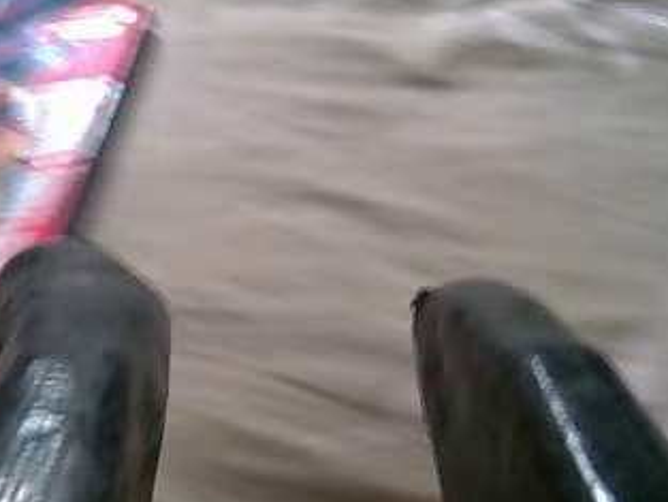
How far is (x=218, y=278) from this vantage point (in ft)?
1.052

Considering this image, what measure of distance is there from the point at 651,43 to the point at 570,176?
0.307 feet

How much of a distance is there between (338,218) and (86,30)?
0.475 feet

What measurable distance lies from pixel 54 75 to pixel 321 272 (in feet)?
0.478

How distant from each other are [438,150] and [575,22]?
0.343 ft

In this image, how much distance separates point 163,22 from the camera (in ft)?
1.288

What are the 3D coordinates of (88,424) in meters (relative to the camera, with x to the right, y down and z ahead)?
(-0.018, 0.013, 0.061)

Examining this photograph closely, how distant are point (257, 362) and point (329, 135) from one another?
4.28 inches

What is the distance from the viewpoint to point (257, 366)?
0.303m

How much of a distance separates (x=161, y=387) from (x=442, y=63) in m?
0.332

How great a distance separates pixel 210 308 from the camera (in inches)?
12.33

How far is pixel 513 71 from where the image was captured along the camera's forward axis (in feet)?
1.273

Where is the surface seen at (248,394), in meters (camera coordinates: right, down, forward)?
(-0.030, 0.050, 0.297)

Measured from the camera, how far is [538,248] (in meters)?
0.335

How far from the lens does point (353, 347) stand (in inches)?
12.13

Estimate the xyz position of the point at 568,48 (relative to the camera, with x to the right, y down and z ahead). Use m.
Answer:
(0.106, -0.092, 0.398)

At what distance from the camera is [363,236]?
33.4 cm

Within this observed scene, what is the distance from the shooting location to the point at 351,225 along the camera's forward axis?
33.7 centimetres
